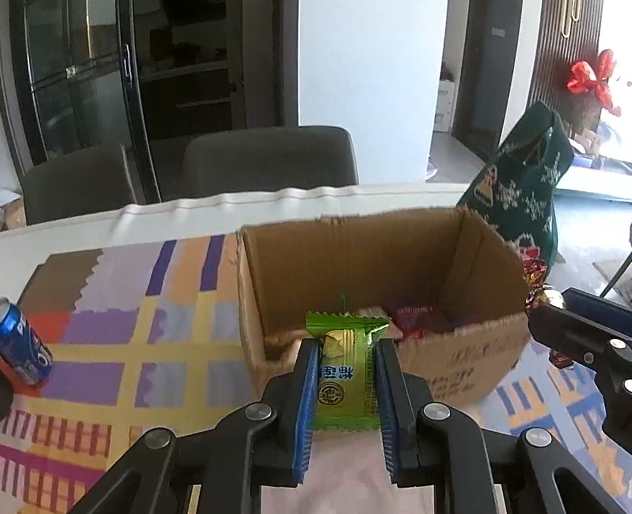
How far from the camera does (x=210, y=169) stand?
66.4cm

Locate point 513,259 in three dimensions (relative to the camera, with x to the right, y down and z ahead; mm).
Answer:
(173, 2, 259)

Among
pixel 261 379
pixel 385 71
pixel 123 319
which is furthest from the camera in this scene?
pixel 385 71

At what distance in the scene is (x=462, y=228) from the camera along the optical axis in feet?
1.079

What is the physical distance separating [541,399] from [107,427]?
482 mm

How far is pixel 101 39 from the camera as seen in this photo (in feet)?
7.133

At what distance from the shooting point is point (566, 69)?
5.614ft

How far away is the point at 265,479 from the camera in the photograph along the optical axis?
0.066m

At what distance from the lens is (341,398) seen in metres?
0.112

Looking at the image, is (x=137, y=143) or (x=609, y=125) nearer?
(x=137, y=143)

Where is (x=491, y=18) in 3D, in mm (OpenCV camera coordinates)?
(1646, -2357, 2333)

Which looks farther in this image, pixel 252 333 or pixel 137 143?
pixel 137 143

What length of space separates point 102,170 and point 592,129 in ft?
10.038

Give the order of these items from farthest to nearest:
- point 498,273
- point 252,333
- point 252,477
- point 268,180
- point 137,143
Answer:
point 137,143, point 268,180, point 498,273, point 252,333, point 252,477

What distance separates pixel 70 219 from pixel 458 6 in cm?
377.3

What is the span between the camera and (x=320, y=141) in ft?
2.227

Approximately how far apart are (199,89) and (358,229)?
124.77 inches

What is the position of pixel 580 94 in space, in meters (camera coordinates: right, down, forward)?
(1.998, -1.285, 1.755)

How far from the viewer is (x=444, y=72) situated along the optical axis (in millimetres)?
3022

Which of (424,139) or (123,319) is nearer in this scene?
(123,319)

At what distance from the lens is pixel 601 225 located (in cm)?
191.1

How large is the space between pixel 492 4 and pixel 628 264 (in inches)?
109.74

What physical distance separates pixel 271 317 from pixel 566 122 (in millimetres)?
2816
